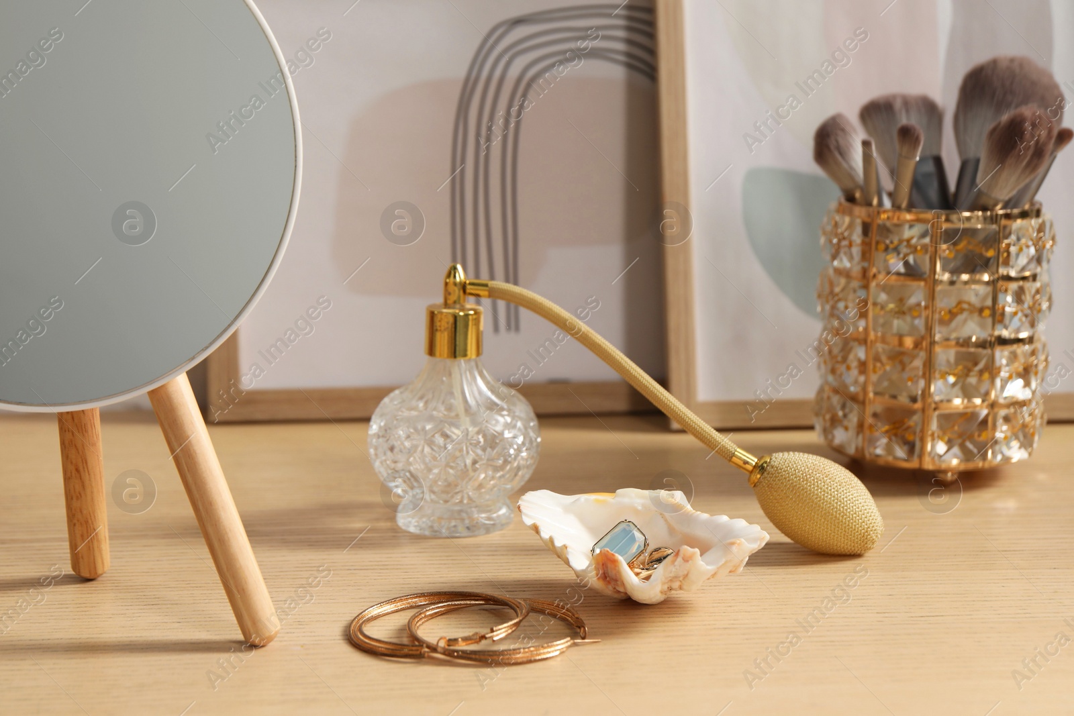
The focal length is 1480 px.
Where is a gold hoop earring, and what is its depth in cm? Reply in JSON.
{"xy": [501, 653], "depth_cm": 48.1}
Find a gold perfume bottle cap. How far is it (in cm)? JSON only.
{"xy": [454, 321], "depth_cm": 58.9}
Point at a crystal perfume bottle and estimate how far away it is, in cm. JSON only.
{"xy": [454, 431], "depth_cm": 58.6}
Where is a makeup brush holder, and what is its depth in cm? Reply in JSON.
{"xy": [934, 335], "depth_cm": 60.9}
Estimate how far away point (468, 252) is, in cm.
72.8
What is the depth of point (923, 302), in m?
0.610
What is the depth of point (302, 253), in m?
0.726
